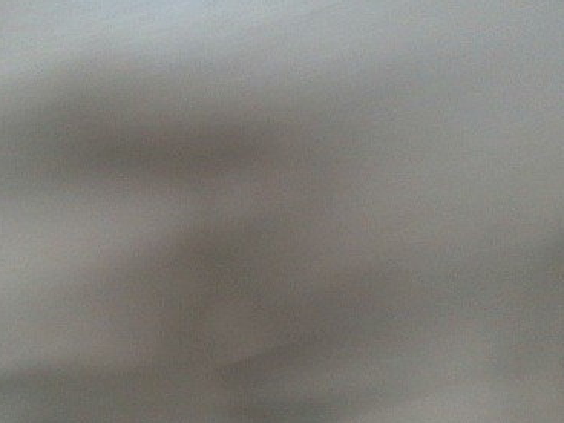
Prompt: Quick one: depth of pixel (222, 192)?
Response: 0.170 m.

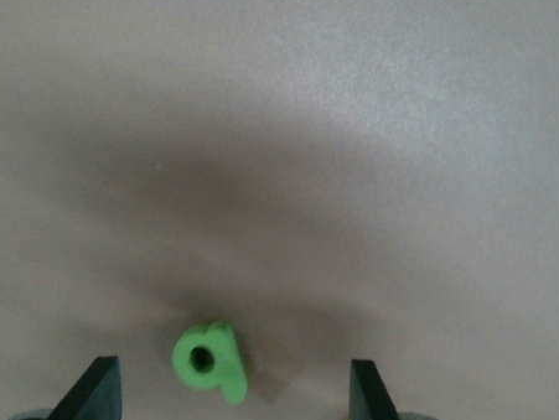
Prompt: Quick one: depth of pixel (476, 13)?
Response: 0.167 m.

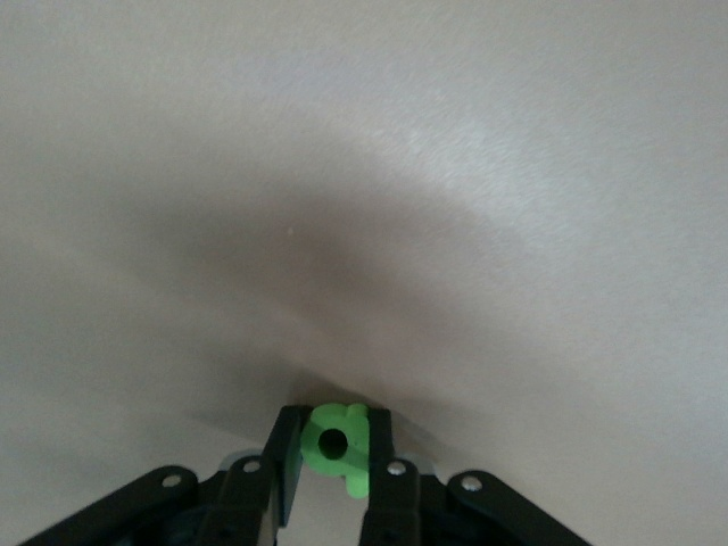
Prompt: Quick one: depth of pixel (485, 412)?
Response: 0.158 m.

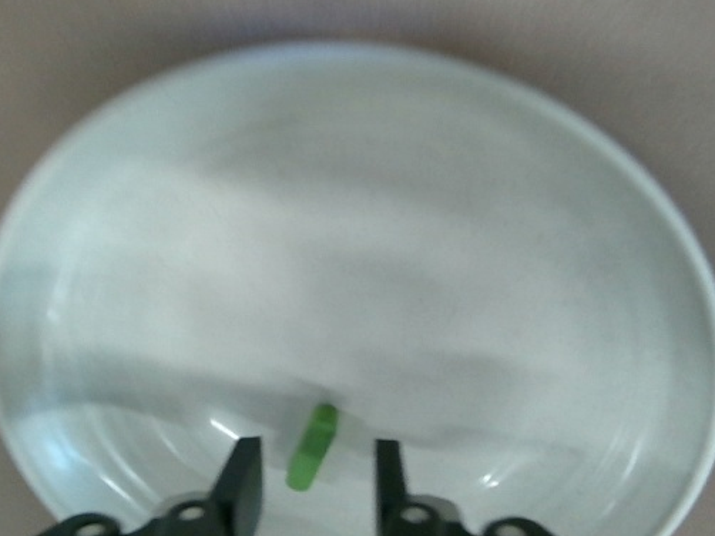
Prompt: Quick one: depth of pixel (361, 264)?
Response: 0.152 m.

